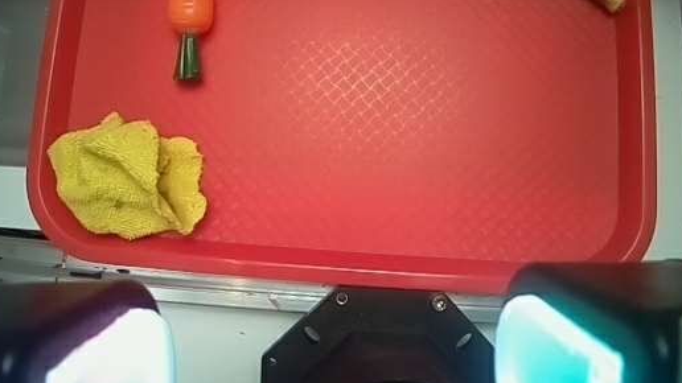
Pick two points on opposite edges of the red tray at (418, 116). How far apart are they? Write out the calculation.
Physical size ~ 41.5 cm
Edge pixels: (45, 42), (651, 85)
Size in pixels = sqrt((651 - 45)**2 + (85 - 42)**2) = 608 px
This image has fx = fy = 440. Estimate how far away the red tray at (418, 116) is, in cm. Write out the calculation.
Depth = focal length * physical size / size in pixels = 440 * 41.5 / 608 = 30.0 cm
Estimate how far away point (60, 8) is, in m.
0.303
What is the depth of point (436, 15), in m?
0.303
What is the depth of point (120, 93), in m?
0.309
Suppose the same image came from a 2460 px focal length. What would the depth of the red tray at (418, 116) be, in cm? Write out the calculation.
Depth = focal length * physical size / size in pixels = 2460 * 41.5 / 608 = 167.9 cm
